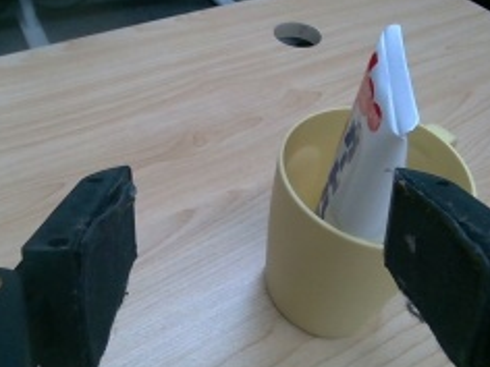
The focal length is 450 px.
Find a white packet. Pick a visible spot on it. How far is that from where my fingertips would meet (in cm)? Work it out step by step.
Where the fingertips would meet: pixel (256, 204), depth ≈ 11.4 cm
White packet: pixel (385, 117), depth ≈ 13.7 cm
Ahead = object depth - fingertip depth = 13.7 - 11.4 = 2.3 cm
Right of the fingertips ≈ 4.1 cm
Down from the fingertips ≈ -2.5 cm
Total distance = √(ahead² + right² + down²) = √(2.3² + 4.1² + (-2.5)²) = 5.3 cm
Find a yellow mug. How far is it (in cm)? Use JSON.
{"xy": [333, 287], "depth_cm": 20.1}
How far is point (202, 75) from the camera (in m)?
0.41
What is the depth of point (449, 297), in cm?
7.7
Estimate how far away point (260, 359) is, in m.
0.24
